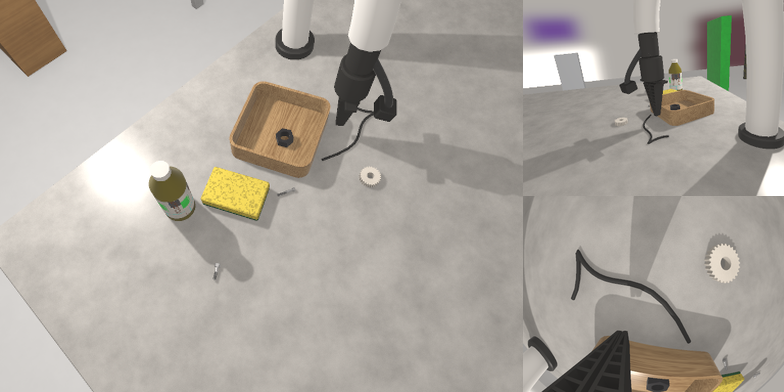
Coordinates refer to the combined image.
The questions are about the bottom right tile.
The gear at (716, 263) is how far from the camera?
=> 0.096 m.
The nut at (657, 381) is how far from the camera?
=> 0.127 m.
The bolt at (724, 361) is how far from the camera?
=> 0.135 m.
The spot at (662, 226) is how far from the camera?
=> 0.099 m.
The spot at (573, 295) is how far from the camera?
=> 0.111 m.
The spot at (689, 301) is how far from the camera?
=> 0.117 m.
